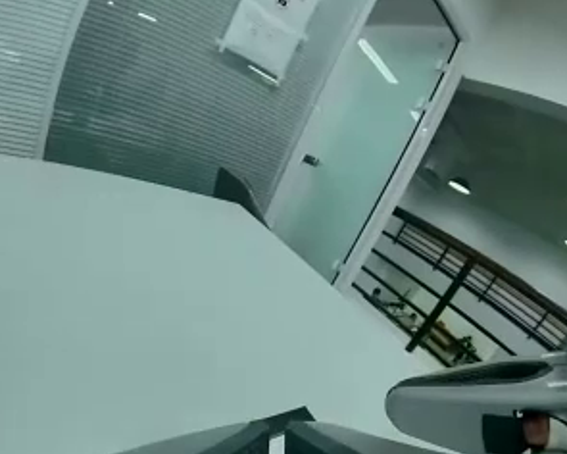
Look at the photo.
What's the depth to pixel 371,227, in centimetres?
222 cm

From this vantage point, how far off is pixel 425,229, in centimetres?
206 cm

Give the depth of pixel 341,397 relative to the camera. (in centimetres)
27 cm

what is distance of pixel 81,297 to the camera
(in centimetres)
24 cm

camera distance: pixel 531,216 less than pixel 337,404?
no

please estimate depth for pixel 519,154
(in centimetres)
435 cm

